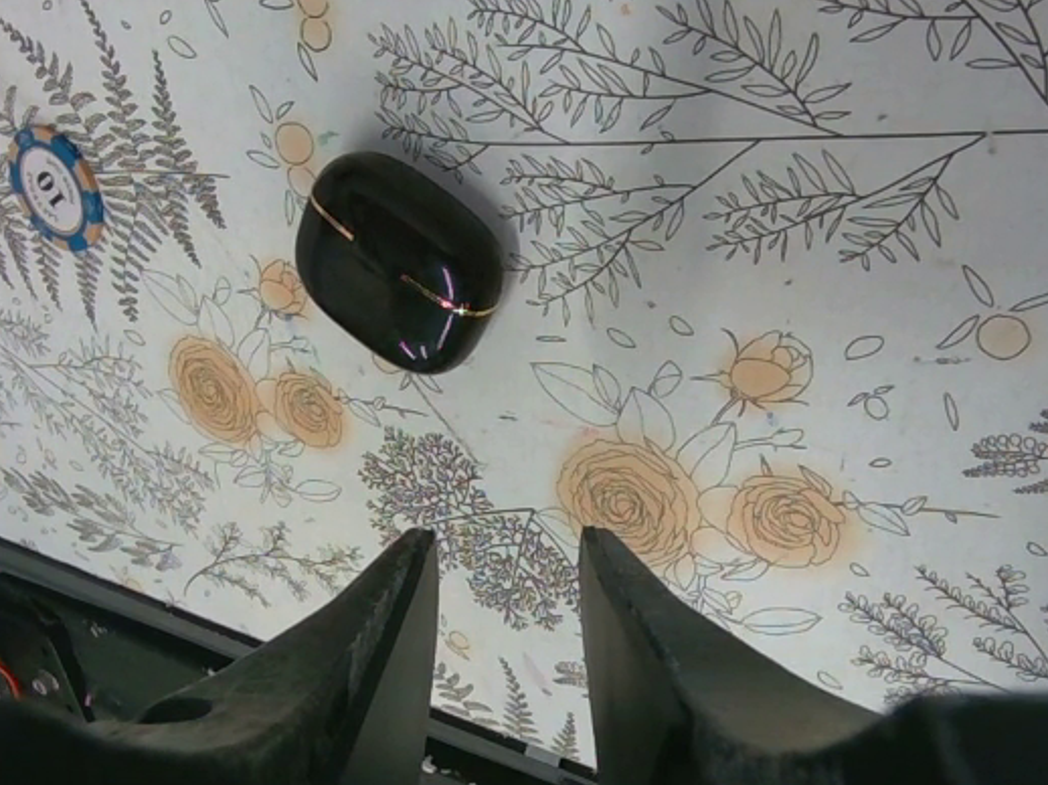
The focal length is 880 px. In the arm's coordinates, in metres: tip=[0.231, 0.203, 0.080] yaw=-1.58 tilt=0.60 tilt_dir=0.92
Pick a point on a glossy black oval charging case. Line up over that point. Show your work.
Glossy black oval charging case: pixel (399, 255)
Where the gripper would land: (667, 369)
Error right in the picture ≈ -0.058 m
Error up in the picture ≈ 0.026 m
Picture right, in the arm's axes = (cos(yaw), sin(yaw)) = (cos(-1.58), sin(-1.58)) = (-0.009, -1.000)
Picture up, in the arm's axes = (-sin(yaw), cos(yaw)) = (1.000, -0.009)
Move = error right × picture right + error up × picture up = -0.058 × (-0.009, -1.000) + 0.026 × (1.000, -0.009) = (0.027, 0.058) m
Goal = tip + move = (0.231, 0.203) + (0.027, 0.058) = (0.258, 0.261) m
Length of the move = √(0.027² + 0.058²) = 0.064 m
Already lined up (within 0.02 m)? 0.064 ≥ 0.02, so no
